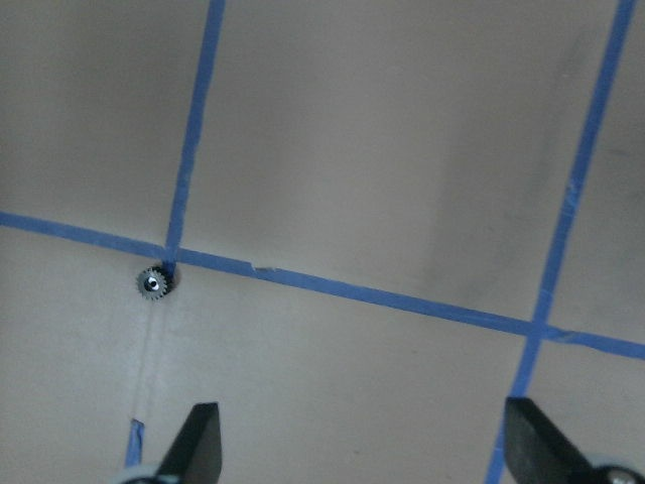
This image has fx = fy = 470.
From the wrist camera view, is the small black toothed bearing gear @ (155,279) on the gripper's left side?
Yes
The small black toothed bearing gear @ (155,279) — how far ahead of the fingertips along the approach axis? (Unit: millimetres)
153 millimetres
